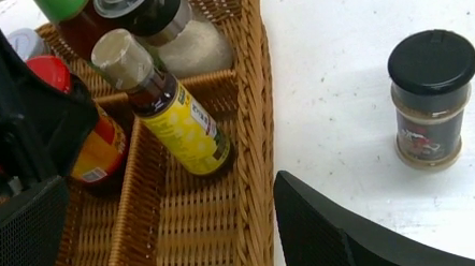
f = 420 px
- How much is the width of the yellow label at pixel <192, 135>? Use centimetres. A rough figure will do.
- I'd estimate 4 cm.
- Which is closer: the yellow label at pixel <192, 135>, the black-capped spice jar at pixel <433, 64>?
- The black-capped spice jar is nearer the lens.
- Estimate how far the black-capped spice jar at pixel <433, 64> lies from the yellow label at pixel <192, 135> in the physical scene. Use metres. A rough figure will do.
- Around 0.15 m.
